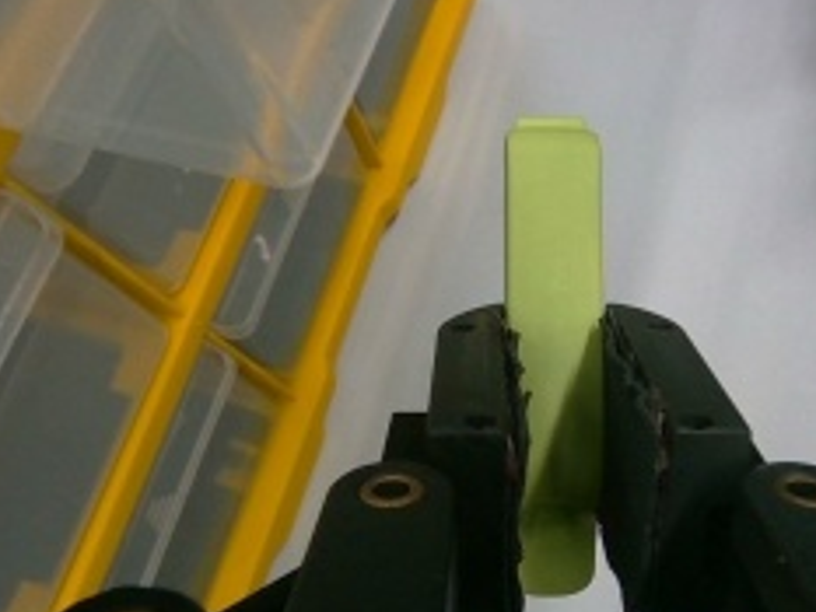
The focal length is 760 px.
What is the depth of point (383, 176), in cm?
36.9
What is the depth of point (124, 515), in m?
0.235
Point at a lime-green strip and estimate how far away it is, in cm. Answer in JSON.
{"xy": [551, 236], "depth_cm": 10.2}
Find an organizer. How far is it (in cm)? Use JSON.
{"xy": [64, 225], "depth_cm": 19.3}
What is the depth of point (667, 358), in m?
0.091
